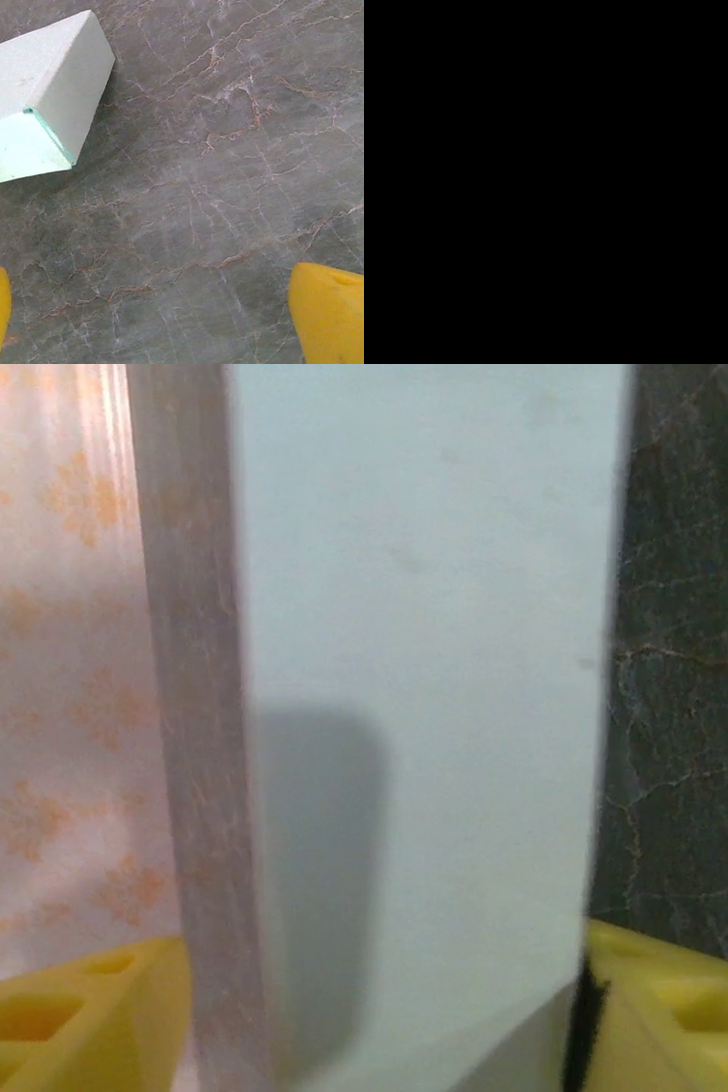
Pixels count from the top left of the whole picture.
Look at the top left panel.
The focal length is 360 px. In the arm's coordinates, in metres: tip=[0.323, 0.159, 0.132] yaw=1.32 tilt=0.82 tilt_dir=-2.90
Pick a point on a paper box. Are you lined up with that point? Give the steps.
Paper box: at (5, 105)
Where the gripper would land if lowered straight down: (243, 258)
Error right in the picture ≈ -0.096 m
Error up in the picture ≈ 0.076 m
Picture right, in the arm's axes = (cos(yaw), sin(yaw)) = (cos(1.32), sin(1.32)) = (0.248, 0.969)
Picture up, in the arm's axes = (-sin(yaw), cos(yaw)) = (-0.969, 0.248)
Move = error right × picture right + error up × picture up = -0.096 × (0.248, 0.969) + 0.076 × (-0.969, 0.248) = (-0.097, -0.074) m
New position = tip + move = (0.323, 0.159) + (-0.097, -0.074) = (0.226, 0.085) m
Length of the move = √((-0.097)² + (-0.074)²) = 0.122 m
Lined up (within 0.02 m)? 0.122 ≥ 0.02, so no
